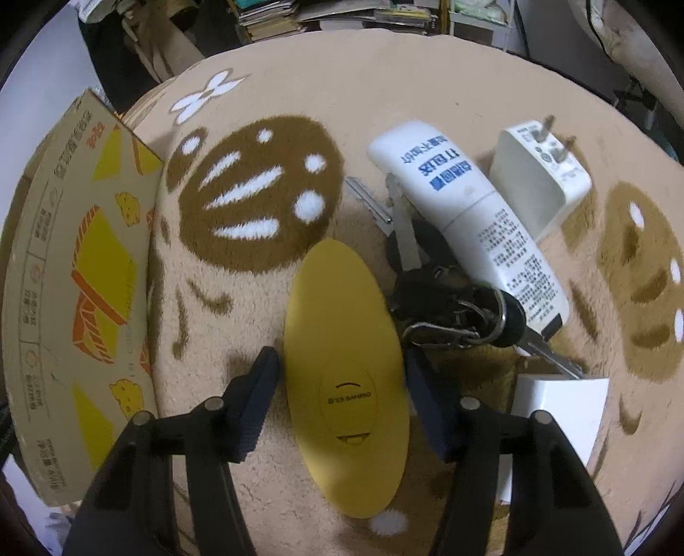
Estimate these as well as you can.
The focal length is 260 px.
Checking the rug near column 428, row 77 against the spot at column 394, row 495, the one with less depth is the spot at column 394, row 495.
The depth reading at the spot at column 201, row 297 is 14 cm.
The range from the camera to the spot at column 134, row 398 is 11 cm.
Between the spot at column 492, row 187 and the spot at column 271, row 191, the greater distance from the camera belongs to the spot at column 271, row 191.
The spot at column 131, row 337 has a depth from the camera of 12 cm.
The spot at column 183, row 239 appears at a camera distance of 15 cm.
